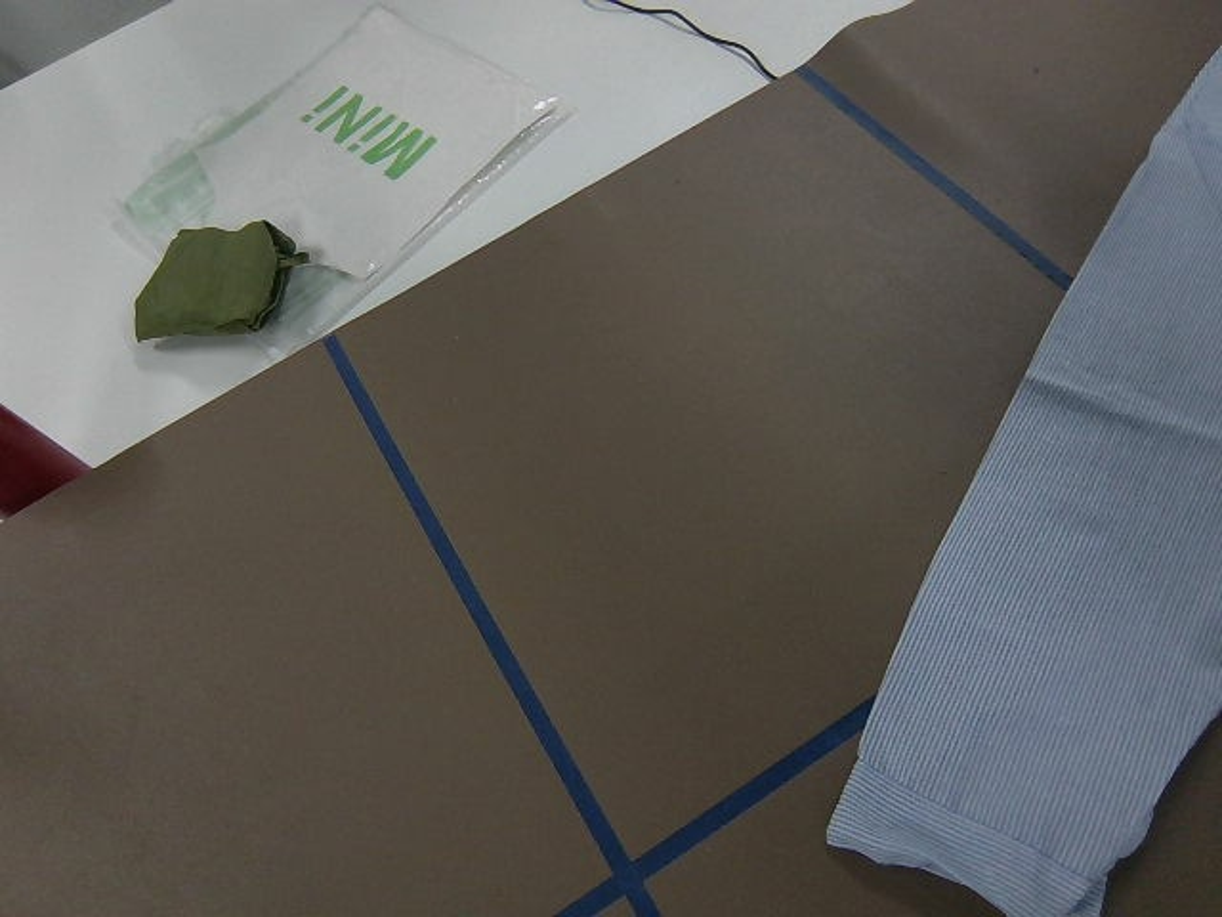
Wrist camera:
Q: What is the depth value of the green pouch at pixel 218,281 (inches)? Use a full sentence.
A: The depth of the green pouch at pixel 218,281 is 30.1 in.
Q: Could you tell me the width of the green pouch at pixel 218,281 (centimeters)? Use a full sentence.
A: Measured across, the green pouch at pixel 218,281 comes to 12.5 cm.
